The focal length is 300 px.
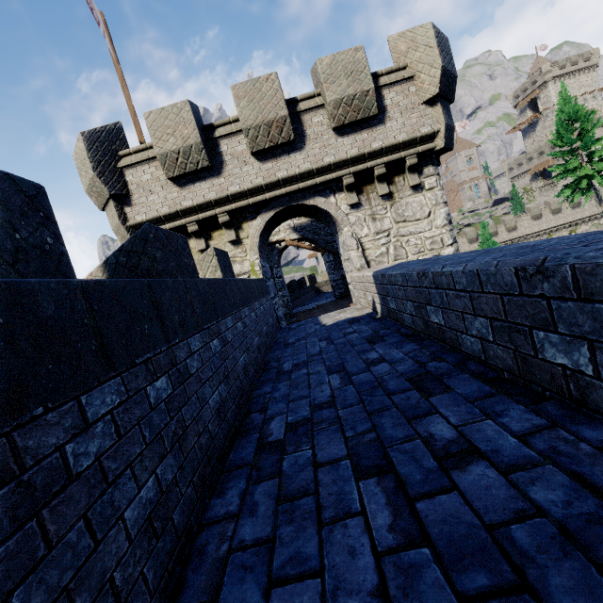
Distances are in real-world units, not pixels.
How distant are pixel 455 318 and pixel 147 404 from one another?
3.06 m

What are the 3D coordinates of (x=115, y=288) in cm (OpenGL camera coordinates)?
(-116, 8, -188)

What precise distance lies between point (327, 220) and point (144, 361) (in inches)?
378

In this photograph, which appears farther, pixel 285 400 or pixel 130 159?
pixel 130 159

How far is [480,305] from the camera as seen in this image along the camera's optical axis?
276 centimetres

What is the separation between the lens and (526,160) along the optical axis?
65.9 m

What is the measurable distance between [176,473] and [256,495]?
57 cm

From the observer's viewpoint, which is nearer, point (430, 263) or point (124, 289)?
point (124, 289)

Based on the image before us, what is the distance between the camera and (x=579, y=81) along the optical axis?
6184 centimetres

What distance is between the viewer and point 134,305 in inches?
79.9

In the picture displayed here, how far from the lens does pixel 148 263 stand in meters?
4.12

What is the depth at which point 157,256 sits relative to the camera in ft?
13.5

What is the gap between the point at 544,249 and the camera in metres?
2.33

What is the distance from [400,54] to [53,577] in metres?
12.0

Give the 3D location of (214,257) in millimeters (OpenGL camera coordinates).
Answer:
(-2048, 1030, -7086)

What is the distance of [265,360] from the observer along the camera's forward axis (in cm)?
586

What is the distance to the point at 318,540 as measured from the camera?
63.7 inches

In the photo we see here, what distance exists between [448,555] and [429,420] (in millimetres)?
1120

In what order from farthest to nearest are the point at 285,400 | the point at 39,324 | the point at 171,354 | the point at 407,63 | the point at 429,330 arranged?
the point at 407,63
the point at 429,330
the point at 285,400
the point at 171,354
the point at 39,324

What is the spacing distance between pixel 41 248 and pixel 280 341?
5661 millimetres

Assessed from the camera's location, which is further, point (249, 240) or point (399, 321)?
point (249, 240)

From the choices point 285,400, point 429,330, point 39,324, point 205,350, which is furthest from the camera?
point 429,330

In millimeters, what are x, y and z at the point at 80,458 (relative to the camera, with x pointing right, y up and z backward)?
(-953, -677, -1301)
